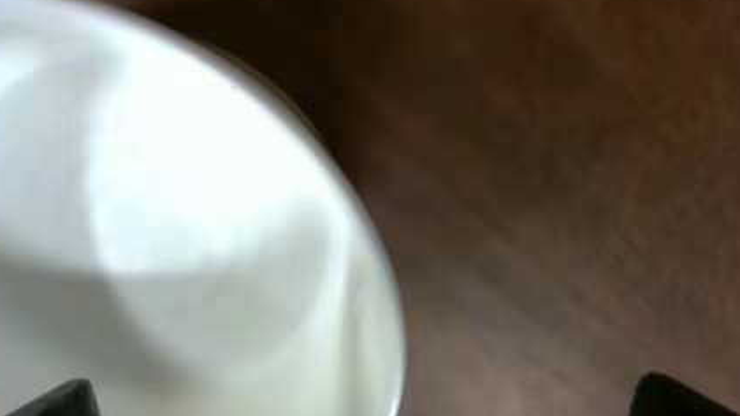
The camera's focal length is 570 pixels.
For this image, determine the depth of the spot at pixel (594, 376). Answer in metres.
Its depth is about 0.15 m.
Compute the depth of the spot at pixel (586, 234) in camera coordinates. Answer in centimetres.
14 cm.
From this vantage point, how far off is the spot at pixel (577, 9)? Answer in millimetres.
That's 115 mm.
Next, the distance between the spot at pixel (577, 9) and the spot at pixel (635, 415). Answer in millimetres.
The distance is about 78 mm.
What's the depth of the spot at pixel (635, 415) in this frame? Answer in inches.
The depth is 4 in.
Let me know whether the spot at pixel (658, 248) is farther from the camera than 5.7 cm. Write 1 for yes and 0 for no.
1
